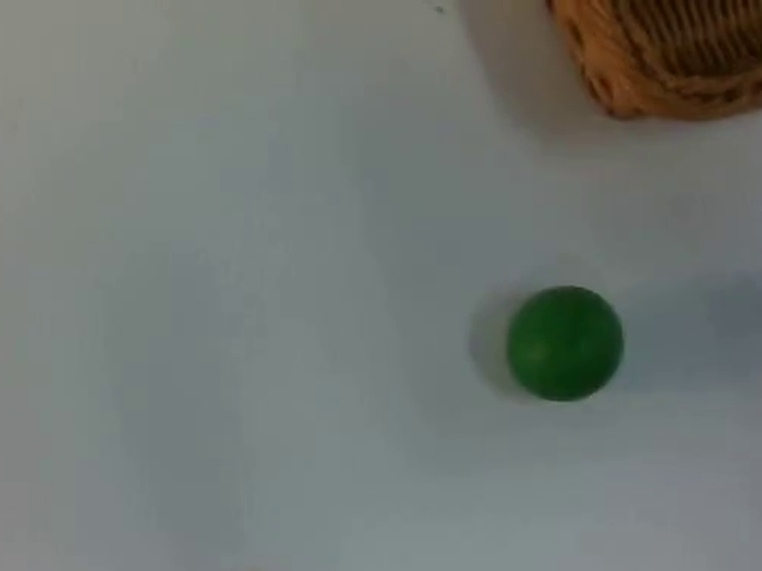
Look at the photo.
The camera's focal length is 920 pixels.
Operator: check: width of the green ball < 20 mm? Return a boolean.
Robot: false
